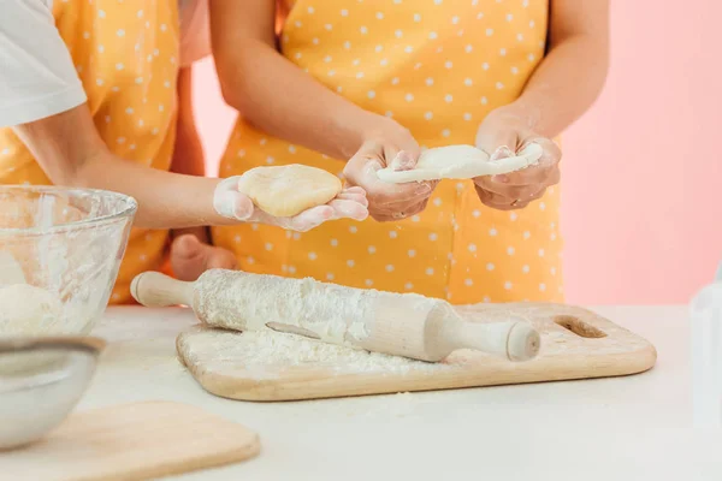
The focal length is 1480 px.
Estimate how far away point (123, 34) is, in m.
1.699
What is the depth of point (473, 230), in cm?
191.9
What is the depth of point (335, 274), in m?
1.895
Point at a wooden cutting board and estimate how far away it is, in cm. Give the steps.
Position in the image: (392, 375)
Endpoints: (190, 372), (652, 346)
Size in the image = sqrt((652 - 190)^2 + (372 - 346)^2) = 463 px
Actual size: about 44.9 cm
Distance = focal length * actual size / size in the image = 1480 * 44.9 / 463 = 143.5 cm
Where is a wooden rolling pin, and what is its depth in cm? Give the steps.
Position in the image: (336, 313)
Endpoints: (130, 287), (538, 345)
Size in the image = sqrt((538 - 130)^2 + (345 - 287)^2) = 412 px
Actual size: about 40.9 cm
Distance = focal length * actual size / size in the image = 1480 * 40.9 / 412 = 146.9 cm
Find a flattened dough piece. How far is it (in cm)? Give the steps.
Position in the image: (460, 164)
Endpoints: (377, 173), (540, 155)
Size in the image = sqrt((540 - 377)^2 + (173 - 155)^2) = 164 px
Actual size: about 17.2 cm
Distance = focal length * actual size / size in the image = 1480 * 17.2 / 164 = 155.2 cm
